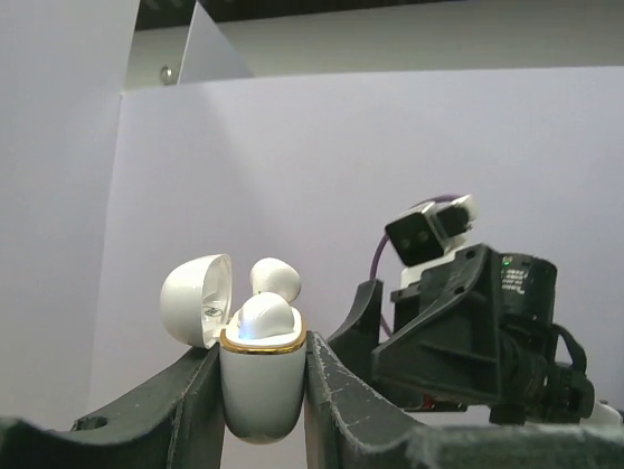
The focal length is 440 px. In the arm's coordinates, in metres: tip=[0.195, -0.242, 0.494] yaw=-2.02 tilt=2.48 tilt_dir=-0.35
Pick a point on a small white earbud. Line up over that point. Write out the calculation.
Small white earbud: pixel (266, 313)
Spot straight below the gripper: (266, 344)
Offset right in the image ≈ 0.001 m
Offset up in the image ≈ -0.036 m (measured in the arm's xy plane; from this camera angle, the point appears above the landing spot)
Image right, in the arm's axes = (cos(yaw), sin(yaw)) = (cos(-2.02), sin(-2.02)) = (-0.434, -0.901)
Image up, in the arm's axes = (-sin(yaw), cos(yaw)) = (0.901, -0.434)
Move = offset right × image right + offset up × image up = 0.001 × (-0.434, -0.901) + (-0.036) × (0.901, -0.434) = (-0.033, 0.015) m
Target = tip + move = (0.195, -0.242) + (-0.033, 0.015) = (0.162, -0.227) m
Length of the move = √((-0.033)² + 0.015²) = 0.036 m
Lined up before moving (within 0.02 m)? 0.036 ≥ 0.02, so no
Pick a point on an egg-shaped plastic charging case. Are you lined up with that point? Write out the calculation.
Egg-shaped plastic charging case: pixel (262, 369)
Spot straight below the gripper: (266, 344)
Offset right in the image ≈ 0.002 m
Offset up in the image ≈ -0.043 m
Image right, in the arm's axes = (cos(yaw), sin(yaw)) = (cos(-2.02), sin(-2.02)) = (-0.434, -0.901)
Image up, in the arm's axes = (-sin(yaw), cos(yaw)) = (0.901, -0.434)
Move = offset right × image right + offset up × image up = 0.002 × (-0.434, -0.901) + (-0.043) × (0.901, -0.434) = (-0.040, 0.017) m
Target = tip + move = (0.195, -0.242) + (-0.040, 0.017) = (0.155, -0.225) m
Length of the move = √((-0.040)² + 0.017²) = 0.043 m
Lined up (within 0.02 m)? 0.043 ≥ 0.02, so no
